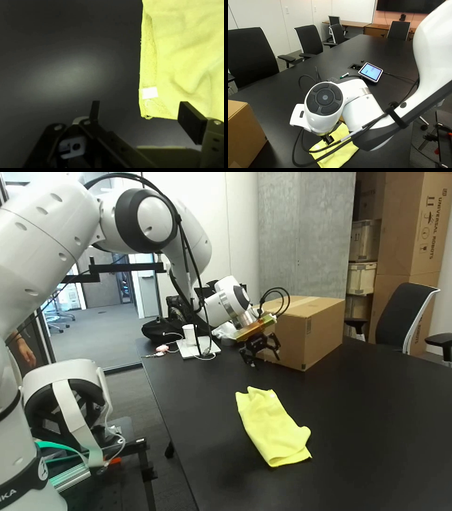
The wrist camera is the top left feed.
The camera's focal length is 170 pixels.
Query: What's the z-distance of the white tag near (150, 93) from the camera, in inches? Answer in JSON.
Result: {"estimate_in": 12.0}
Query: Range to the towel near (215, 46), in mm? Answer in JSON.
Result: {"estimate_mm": 253}
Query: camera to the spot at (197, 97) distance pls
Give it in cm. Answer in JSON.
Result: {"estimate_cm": 27.7}
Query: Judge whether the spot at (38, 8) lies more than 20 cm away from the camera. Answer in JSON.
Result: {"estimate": true}
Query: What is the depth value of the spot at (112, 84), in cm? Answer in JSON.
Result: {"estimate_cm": 33.4}
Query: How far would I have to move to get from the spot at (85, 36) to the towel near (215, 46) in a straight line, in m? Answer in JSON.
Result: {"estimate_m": 0.223}
